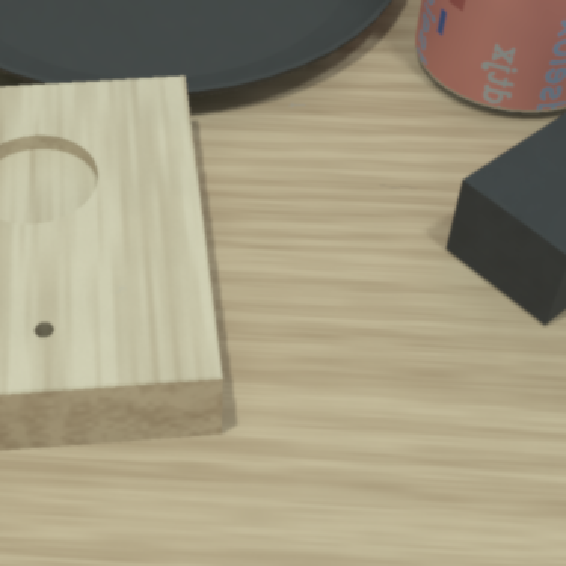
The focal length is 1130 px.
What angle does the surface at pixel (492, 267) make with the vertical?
0 degrees
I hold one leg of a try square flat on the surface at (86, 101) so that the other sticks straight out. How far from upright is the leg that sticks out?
0 degrees
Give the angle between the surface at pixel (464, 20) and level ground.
90 degrees
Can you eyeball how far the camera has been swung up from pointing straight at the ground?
41 degrees
